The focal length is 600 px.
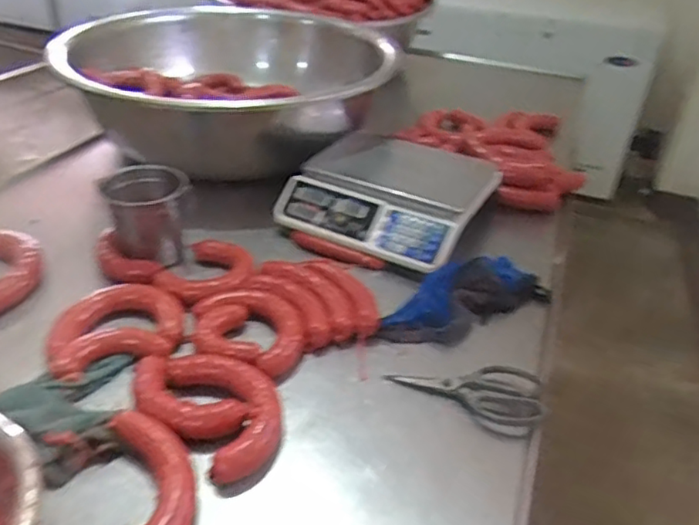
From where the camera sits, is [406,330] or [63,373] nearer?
[63,373]

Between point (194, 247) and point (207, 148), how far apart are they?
27.3 cm

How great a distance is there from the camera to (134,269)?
0.959 m

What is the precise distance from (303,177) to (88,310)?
0.445 metres

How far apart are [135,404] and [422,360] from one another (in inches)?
15.11

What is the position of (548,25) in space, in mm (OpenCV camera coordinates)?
(761, -909, 2297)

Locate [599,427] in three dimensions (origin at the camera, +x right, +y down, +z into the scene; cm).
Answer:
(75.5, 49.7, 181.0)

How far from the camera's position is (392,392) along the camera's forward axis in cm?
79.1

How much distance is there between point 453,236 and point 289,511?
0.490m

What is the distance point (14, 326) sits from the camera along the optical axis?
86.2 centimetres

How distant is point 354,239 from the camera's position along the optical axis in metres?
1.033

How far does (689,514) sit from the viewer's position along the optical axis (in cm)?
163.4

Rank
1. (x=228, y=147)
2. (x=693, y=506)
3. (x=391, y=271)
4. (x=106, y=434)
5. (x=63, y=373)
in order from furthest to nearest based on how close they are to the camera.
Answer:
(x=693, y=506) → (x=228, y=147) → (x=391, y=271) → (x=63, y=373) → (x=106, y=434)

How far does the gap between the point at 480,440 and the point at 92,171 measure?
36.97 inches

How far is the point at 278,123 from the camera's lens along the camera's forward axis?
3.758 feet

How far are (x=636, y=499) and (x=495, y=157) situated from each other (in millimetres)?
1091

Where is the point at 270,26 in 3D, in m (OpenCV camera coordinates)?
(-0.186, -0.555, 1.413)

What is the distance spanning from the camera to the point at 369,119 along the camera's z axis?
4.430 ft

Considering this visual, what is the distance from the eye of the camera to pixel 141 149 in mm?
1209

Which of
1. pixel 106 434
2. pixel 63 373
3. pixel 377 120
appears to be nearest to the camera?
pixel 106 434

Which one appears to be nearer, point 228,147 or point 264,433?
point 264,433

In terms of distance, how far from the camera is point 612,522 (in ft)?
5.263

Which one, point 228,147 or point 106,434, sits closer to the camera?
point 106,434
